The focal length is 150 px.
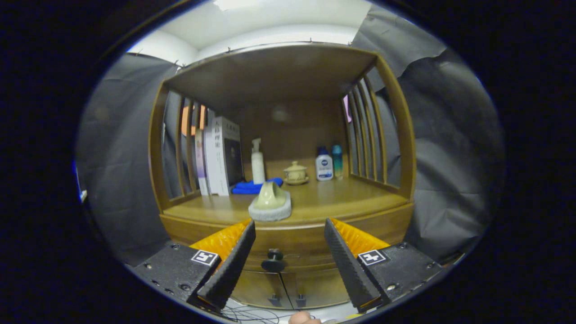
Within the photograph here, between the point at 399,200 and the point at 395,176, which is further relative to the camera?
the point at 395,176

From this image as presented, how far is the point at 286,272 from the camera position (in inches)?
7.77

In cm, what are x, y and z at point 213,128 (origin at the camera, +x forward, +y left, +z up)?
(37.4, 23.2, 12.1)

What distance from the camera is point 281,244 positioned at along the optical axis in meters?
0.197

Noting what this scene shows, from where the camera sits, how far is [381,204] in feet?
0.723

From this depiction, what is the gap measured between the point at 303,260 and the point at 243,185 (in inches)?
11.72

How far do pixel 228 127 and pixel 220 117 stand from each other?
0.053 m

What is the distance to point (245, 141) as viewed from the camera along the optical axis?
54.1 cm

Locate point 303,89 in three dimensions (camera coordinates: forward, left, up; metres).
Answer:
(0.428, -0.039, 0.287)

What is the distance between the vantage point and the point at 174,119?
80.2 cm

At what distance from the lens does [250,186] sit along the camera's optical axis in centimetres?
40.9

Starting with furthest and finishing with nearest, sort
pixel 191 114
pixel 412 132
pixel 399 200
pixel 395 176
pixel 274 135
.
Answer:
pixel 395 176, pixel 274 135, pixel 191 114, pixel 399 200, pixel 412 132

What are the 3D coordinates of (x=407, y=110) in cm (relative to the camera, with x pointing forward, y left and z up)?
(18.8, -21.9, 11.5)

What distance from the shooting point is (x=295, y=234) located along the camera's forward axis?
196 millimetres

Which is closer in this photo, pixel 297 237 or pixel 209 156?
pixel 297 237

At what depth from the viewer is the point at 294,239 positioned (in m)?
0.196

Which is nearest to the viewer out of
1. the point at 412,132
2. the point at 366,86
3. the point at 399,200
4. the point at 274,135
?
the point at 412,132

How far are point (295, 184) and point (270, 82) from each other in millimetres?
377

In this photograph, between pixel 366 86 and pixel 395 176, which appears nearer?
pixel 366 86

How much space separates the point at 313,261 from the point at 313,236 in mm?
69

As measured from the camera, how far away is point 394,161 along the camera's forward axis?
728 mm

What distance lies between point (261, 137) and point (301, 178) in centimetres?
23.4

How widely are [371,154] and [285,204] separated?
0.282 metres
